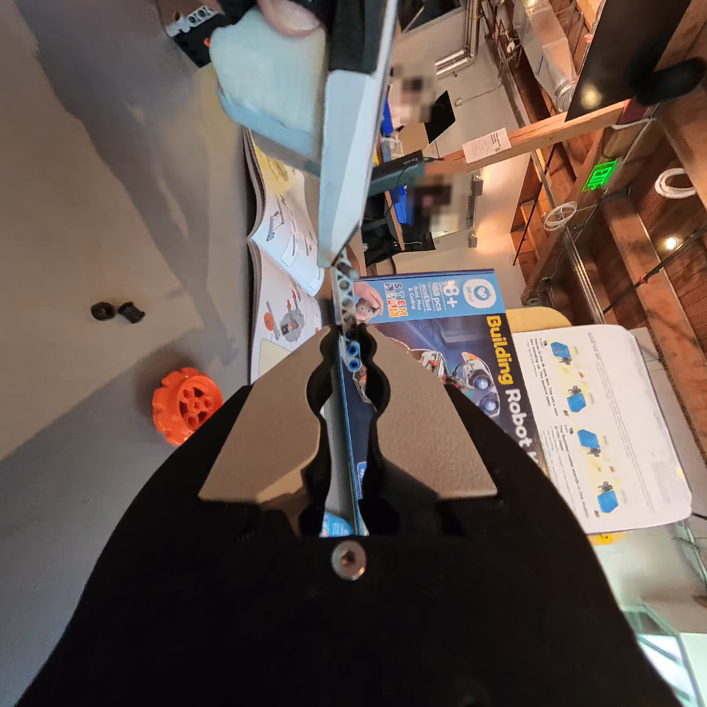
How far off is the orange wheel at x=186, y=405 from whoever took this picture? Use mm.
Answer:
The orange wheel at x=186, y=405 sits about 149 millimetres away.
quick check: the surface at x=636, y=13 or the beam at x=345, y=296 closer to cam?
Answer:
The beam at x=345, y=296 is closer.
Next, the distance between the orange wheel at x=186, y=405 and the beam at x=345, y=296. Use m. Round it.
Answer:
That's roughly 0.10 metres.
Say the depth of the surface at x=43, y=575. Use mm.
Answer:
About 96 millimetres from the camera.
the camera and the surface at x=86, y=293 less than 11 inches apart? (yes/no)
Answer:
Yes.
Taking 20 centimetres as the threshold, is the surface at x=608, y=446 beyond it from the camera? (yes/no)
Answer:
Yes.
